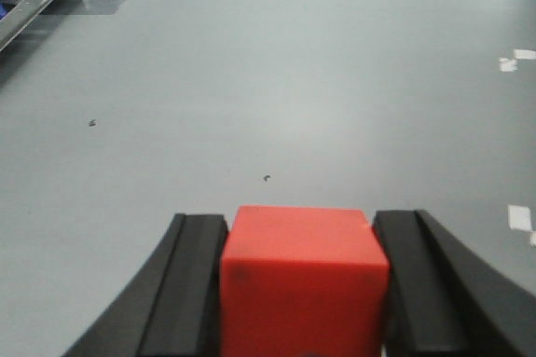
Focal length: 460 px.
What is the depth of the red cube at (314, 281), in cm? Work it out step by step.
True size ≈ 3.6 cm
Endpoints: (220, 281), (388, 281)
Size in pixels = 388 − 220 = 168 px
Distance = focal length × true size / size in pixels = 460 × 3.6 / 168 = 9.9 cm
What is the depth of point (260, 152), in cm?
145.1
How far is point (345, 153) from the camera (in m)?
1.38
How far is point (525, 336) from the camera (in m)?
0.07
